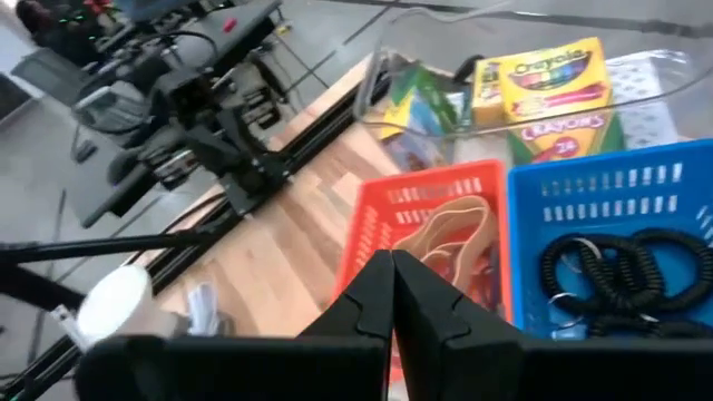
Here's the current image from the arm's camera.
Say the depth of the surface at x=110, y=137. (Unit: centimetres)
112.6

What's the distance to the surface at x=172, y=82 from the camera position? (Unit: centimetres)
43.1

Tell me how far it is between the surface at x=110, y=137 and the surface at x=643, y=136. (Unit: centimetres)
131.2

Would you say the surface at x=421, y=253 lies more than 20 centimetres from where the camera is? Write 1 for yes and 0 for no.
1

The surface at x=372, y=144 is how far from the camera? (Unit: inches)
26.0

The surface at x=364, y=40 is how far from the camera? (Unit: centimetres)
308.3

